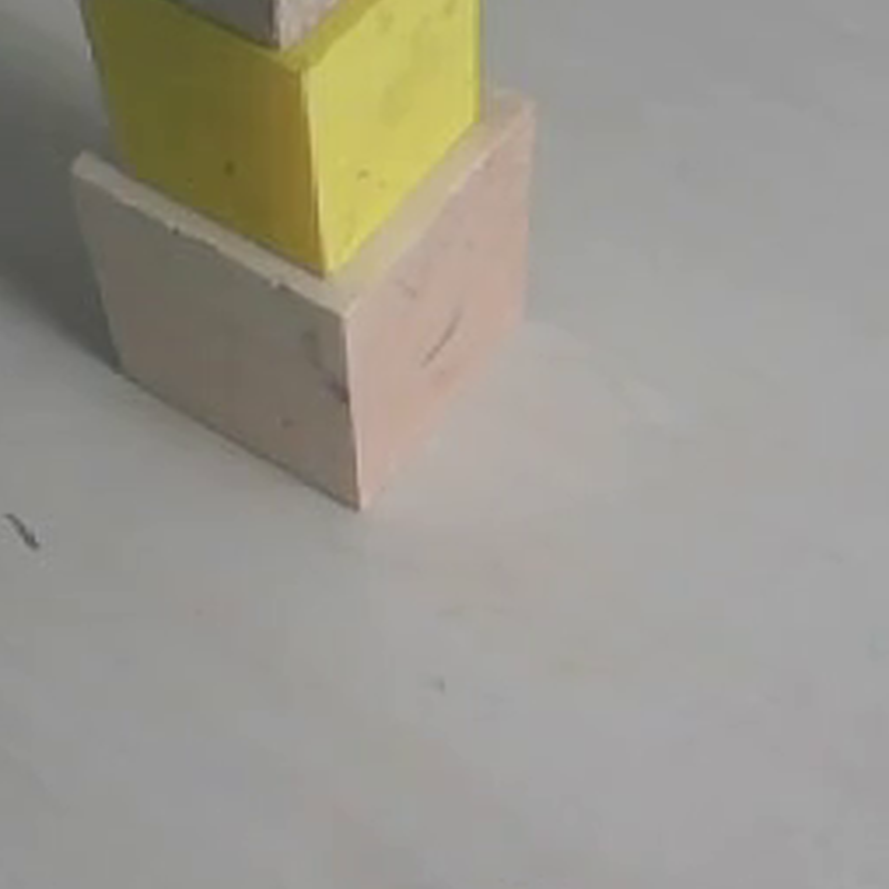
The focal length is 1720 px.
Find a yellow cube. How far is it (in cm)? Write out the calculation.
Position in the image: (299, 145)
Endpoints: (113, 126), (476, 66)
Size in the image = √((476 − 113)² + (126 − 66)²) = 368 px
True size ≈ 8.1 cm
Depth = focal length × true size ÷ size in the image = 1720 × 8.1 ÷ 368 = 37.9 cm
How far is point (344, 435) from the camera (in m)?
0.417
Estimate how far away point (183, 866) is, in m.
0.395
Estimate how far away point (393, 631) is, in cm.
42.6
